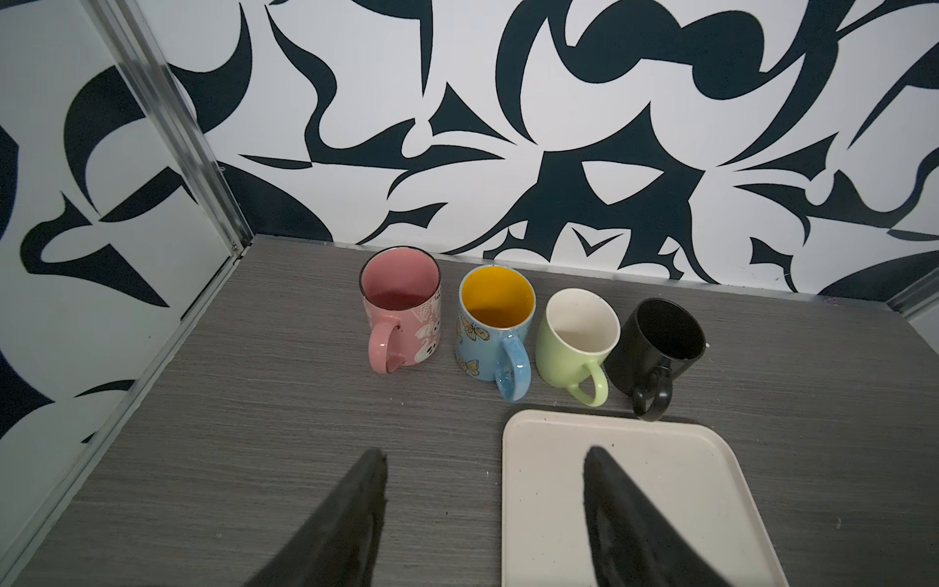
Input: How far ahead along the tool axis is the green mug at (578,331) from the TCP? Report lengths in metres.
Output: 0.286 metres
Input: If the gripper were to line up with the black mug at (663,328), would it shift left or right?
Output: right
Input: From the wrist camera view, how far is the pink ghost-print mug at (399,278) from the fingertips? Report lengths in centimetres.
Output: 32.4 centimetres
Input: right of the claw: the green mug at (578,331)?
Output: yes
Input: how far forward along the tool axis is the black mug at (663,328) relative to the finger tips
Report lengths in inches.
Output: 11.3 inches
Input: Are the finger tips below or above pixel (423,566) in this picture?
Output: above
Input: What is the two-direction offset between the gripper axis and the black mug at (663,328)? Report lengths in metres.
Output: right by 0.238 metres and down by 0.154 metres
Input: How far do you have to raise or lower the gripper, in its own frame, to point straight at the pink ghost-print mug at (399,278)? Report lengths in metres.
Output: down by 0.088 metres
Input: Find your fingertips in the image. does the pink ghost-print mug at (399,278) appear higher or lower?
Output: higher
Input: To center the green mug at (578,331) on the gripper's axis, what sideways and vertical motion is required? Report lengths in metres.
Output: right by 0.129 metres and down by 0.155 metres
